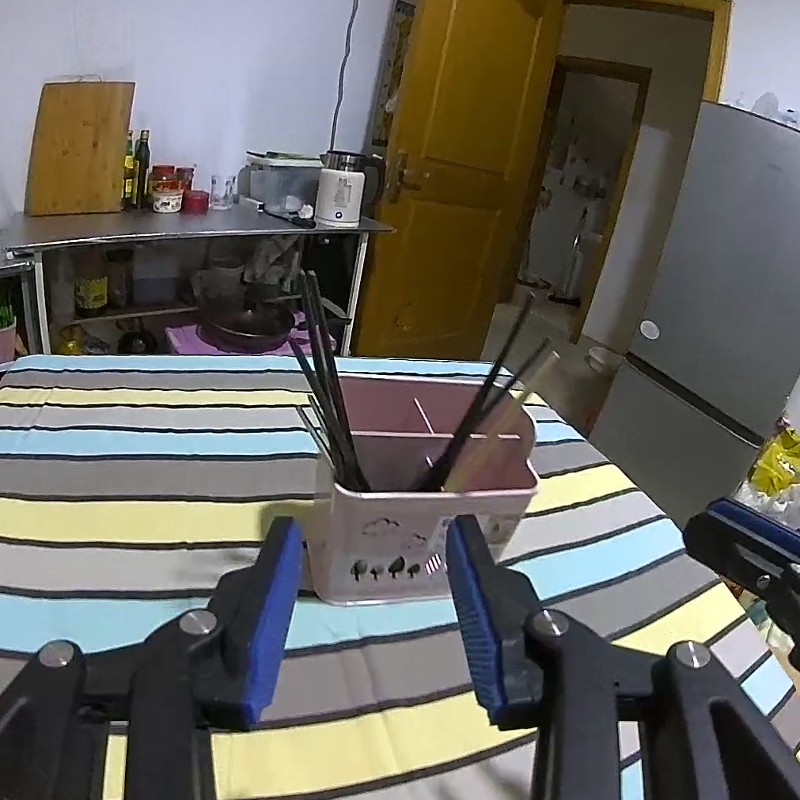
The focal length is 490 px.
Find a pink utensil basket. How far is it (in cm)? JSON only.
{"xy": [376, 547], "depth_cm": 31.6}
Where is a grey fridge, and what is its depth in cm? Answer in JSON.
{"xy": [758, 247], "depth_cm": 85.4}
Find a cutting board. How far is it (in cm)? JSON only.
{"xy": [81, 119], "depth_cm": 110.8}
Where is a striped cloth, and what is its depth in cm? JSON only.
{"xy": [90, 511], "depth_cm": 35.2}
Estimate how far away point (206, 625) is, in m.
0.075
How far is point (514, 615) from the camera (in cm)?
8.0
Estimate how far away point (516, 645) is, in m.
0.072
